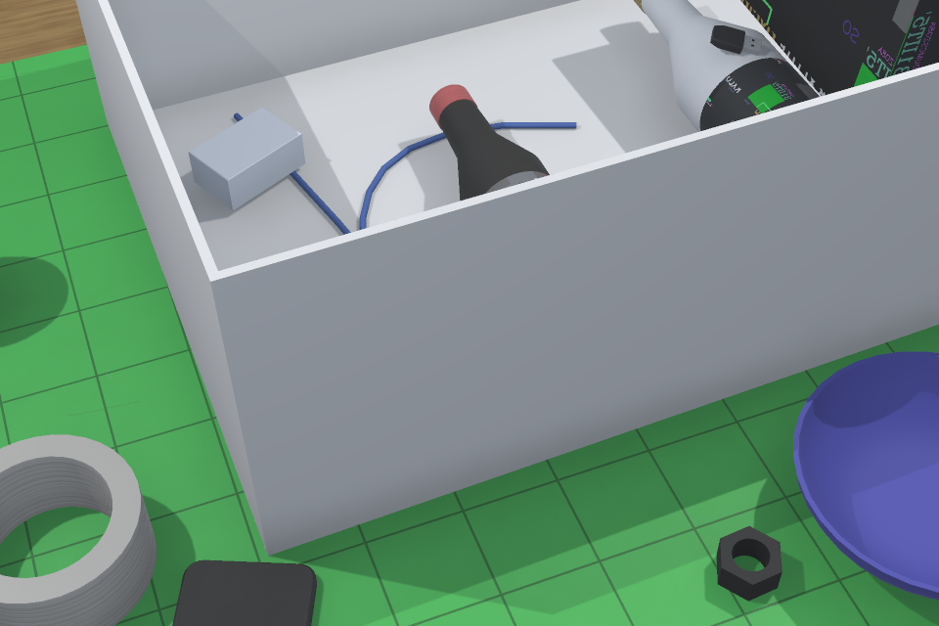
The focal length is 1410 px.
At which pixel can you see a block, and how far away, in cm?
[246,157], 94.2 cm

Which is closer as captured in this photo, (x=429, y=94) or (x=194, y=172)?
(x=194, y=172)

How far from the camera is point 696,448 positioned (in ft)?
2.70

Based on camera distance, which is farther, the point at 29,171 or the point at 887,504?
the point at 29,171

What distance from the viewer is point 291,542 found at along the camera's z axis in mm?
775

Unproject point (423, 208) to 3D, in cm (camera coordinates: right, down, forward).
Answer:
(-3.2, -7.1, 95.5)

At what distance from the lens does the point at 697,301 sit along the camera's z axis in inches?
30.15

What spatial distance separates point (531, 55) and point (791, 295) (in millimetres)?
354

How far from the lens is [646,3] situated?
1.04 meters

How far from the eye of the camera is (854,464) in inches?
31.76

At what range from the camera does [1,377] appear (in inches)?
33.95

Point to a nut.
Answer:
[754,549]

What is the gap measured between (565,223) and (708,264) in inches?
4.22

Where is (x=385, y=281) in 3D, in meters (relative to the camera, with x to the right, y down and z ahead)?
(-0.039, -0.015, 0.656)

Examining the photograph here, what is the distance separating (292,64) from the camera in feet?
3.44

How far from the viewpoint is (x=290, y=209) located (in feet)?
3.13

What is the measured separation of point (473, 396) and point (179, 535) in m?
0.19

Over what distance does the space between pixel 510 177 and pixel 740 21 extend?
12.25 inches

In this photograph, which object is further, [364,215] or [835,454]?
[364,215]
